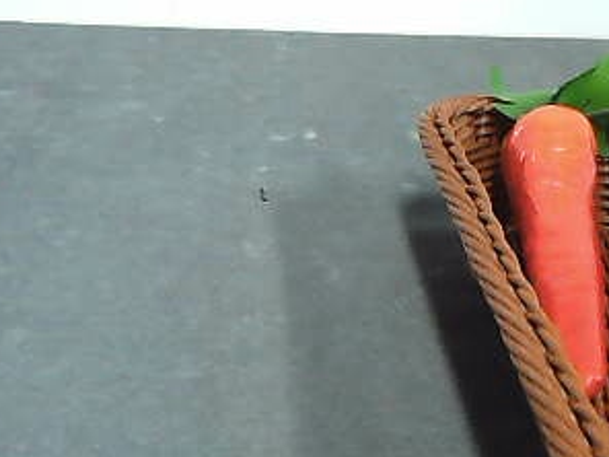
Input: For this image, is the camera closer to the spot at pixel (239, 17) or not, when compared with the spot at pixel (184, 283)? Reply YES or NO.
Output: NO
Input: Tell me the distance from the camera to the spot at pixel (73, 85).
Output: about 24.5 inches
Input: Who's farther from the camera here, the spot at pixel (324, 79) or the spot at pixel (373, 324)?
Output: the spot at pixel (324, 79)
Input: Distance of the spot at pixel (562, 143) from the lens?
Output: about 15.1 inches
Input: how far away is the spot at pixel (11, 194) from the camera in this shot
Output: about 18.7 inches
